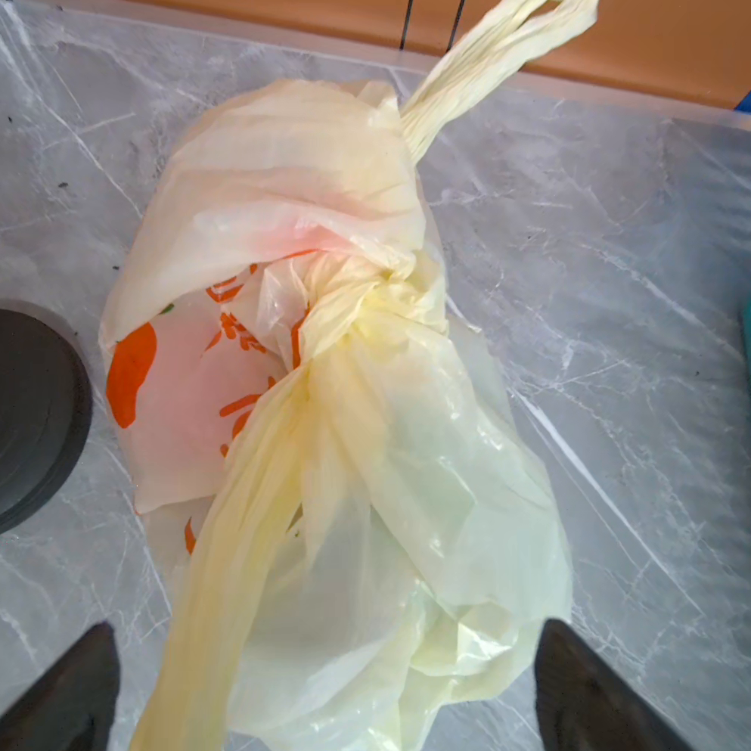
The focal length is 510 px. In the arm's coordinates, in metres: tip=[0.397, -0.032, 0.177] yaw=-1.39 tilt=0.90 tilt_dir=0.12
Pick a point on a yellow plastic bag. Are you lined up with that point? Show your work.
Yellow plastic bag: at (360, 515)
Going straight down, the gripper lands at: (306, 626)
Offset right in the image: about 0.010 m
Offset up in the image: about 0.029 m
Image right, in the arm's axes = (cos(yaw), sin(yaw)) = (cos(-1.39), sin(-1.39)) = (0.180, -0.984)
Image up, in the arm's axes = (-sin(yaw), cos(yaw)) = (0.984, 0.180)
Move = offset right * image right + offset up * image up = 0.010 * (0.180, -0.984) + 0.029 * (0.984, 0.180) = (0.030, -0.005) m
Goal = tip + move = (0.397, -0.032) + (0.030, -0.005) = (0.427, -0.037) m
Distance to move = sqrt(0.030^2 + (-0.005)^2) = 0.030 m
Lined up (within 0.02 m)? 0.030 >= 0.02, so no
